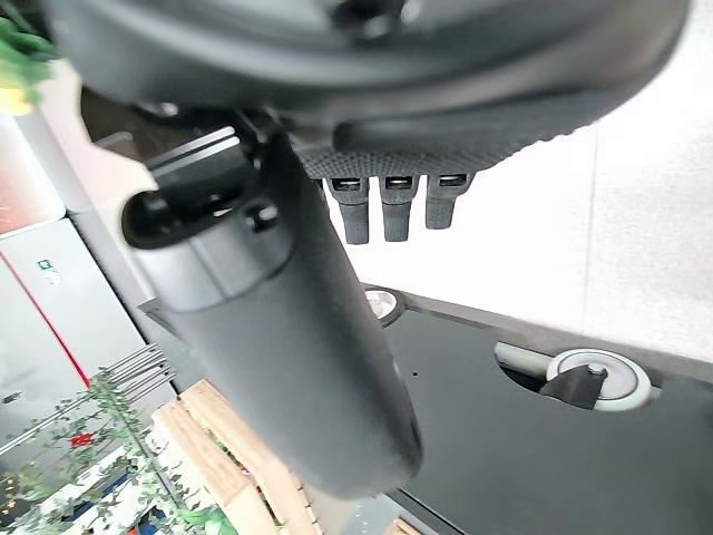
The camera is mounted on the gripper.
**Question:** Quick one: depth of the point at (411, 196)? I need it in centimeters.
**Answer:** ~17cm

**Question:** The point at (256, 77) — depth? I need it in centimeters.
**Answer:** ~4cm

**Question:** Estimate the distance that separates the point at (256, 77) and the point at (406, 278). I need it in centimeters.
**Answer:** ~76cm

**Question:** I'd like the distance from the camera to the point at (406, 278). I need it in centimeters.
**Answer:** ~80cm

